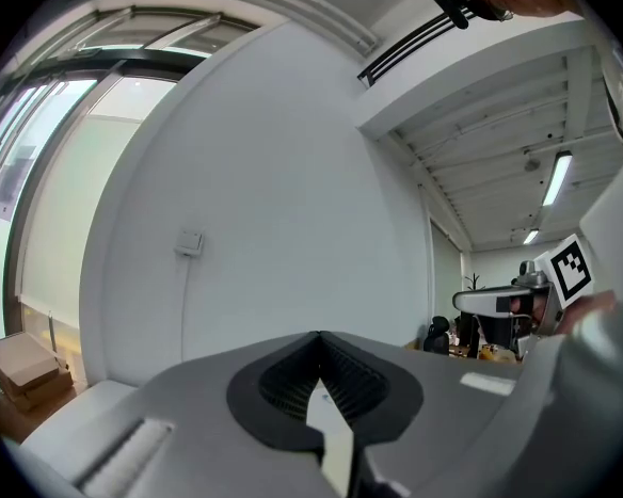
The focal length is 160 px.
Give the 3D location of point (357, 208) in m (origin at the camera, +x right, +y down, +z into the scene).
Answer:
(0.277, -0.247, 0.931)

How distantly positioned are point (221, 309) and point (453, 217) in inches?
140.01

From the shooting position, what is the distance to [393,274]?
1034 millimetres

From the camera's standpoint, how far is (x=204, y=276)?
19.30 inches

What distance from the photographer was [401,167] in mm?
1440

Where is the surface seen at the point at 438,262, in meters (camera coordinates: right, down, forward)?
(2.183, 0.223, 2.287)

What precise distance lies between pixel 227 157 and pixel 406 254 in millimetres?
1343

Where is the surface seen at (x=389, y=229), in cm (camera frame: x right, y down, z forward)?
(57.0, -14.4, 109.1)

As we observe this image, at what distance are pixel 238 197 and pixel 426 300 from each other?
1.725m

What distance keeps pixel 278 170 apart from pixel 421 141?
171.2 cm

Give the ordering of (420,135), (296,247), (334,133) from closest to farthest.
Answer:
(296,247)
(334,133)
(420,135)

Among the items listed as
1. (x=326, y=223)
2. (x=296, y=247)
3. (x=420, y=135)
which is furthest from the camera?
(x=420, y=135)

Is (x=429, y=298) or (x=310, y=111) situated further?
(x=429, y=298)

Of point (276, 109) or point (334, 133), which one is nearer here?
point (276, 109)

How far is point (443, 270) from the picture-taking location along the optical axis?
7.879 feet

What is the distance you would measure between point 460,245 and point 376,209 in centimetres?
435.7

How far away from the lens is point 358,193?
37.76 inches

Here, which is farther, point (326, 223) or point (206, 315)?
point (326, 223)

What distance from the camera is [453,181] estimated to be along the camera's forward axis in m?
1.775

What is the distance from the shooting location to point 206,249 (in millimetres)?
507

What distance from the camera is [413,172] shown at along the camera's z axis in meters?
1.566

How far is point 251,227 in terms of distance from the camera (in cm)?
59.8

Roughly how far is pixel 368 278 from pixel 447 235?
3.313 metres
